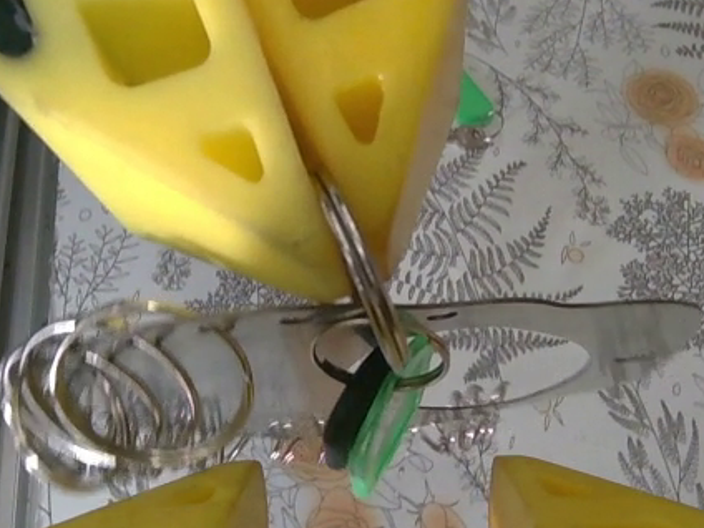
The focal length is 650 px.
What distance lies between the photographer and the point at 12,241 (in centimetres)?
31.8

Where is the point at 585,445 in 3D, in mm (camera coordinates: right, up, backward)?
(94, -73, -259)

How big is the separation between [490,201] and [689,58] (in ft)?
0.515

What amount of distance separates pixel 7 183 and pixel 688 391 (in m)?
0.334

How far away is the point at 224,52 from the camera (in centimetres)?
6.1

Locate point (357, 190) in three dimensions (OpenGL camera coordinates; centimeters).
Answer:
(0.1, 0.8, -6.6)

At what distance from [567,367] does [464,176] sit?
0.106 m

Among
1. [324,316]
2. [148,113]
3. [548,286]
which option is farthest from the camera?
[548,286]

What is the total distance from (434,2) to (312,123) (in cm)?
1.8

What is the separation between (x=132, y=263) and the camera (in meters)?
0.303

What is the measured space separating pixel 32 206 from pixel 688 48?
1.203 ft

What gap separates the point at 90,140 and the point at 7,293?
10.98 inches

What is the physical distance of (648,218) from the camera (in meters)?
0.308

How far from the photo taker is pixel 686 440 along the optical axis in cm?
25.9

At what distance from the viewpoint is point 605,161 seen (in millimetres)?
325

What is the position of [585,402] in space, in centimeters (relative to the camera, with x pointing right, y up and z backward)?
(9.7, -5.8, -26.7)

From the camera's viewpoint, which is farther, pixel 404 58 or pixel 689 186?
pixel 689 186

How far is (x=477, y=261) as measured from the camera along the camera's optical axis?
299 mm

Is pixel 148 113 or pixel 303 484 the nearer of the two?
pixel 148 113

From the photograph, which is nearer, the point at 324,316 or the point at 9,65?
the point at 9,65

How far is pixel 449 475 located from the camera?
0.255 m

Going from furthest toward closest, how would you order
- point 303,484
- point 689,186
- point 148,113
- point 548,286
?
point 689,186 → point 548,286 → point 303,484 → point 148,113

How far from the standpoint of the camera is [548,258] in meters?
0.300
